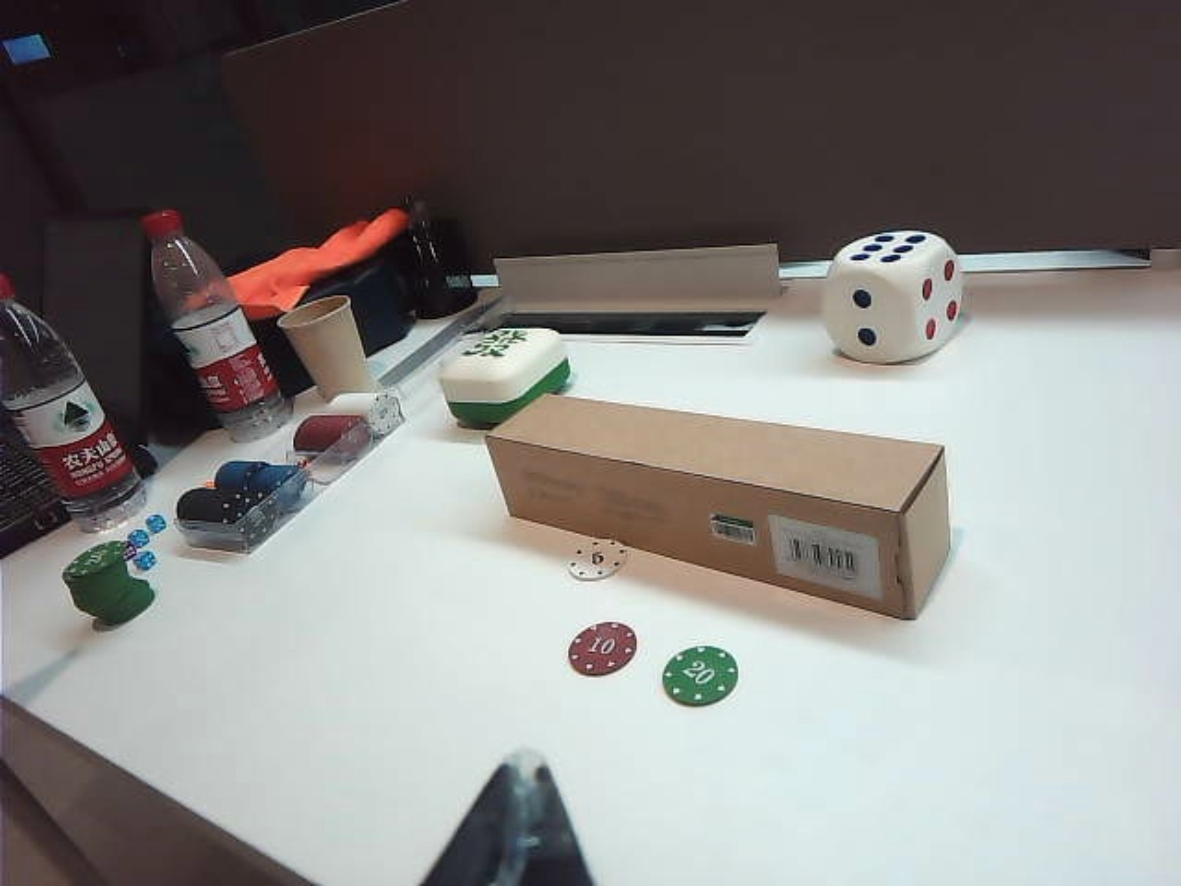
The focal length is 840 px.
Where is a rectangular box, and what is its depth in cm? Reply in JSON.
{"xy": [720, 488], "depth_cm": 46.2}
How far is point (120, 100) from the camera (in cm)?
284.1
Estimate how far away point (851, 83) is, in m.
0.732
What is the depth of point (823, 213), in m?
0.812
